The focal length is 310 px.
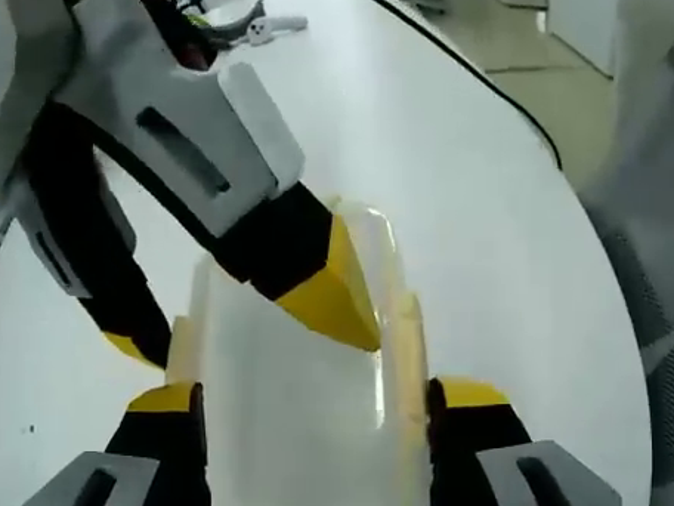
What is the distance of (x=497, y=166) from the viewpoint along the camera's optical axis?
237 millimetres

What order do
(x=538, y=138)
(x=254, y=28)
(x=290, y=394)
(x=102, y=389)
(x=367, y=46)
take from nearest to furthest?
(x=290, y=394), (x=102, y=389), (x=538, y=138), (x=367, y=46), (x=254, y=28)

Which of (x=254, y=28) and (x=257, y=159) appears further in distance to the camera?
(x=254, y=28)

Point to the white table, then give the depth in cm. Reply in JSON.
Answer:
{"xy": [482, 194], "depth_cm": 22.6}

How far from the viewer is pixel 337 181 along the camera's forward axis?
0.270 metres

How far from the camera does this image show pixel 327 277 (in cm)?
8.4

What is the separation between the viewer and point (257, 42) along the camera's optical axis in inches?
21.29

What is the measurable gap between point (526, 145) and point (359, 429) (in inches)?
10.59

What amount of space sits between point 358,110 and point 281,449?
0.324m

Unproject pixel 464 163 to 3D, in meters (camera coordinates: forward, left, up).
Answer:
(0.247, -0.111, 0.075)

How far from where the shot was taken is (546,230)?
0.645ft

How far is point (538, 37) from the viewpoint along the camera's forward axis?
5.845ft

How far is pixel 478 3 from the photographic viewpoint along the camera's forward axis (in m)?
2.367

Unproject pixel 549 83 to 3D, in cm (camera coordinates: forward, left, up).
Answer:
(145.9, -139.6, 105.5)

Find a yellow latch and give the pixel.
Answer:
[404, 342]

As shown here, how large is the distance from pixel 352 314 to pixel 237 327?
0.145 meters

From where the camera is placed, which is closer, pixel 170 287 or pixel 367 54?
pixel 170 287

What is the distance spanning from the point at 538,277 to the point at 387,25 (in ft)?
1.651

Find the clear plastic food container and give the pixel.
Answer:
(306, 431)

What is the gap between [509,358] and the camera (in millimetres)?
162
